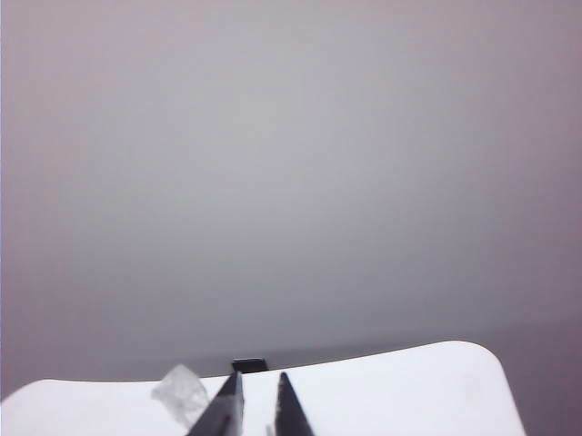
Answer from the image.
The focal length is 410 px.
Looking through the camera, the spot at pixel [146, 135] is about 31.5 in away.
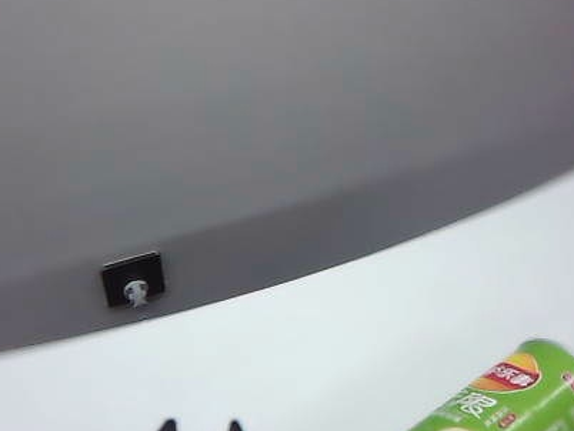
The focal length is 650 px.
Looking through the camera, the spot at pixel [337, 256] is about 43.2 in away.
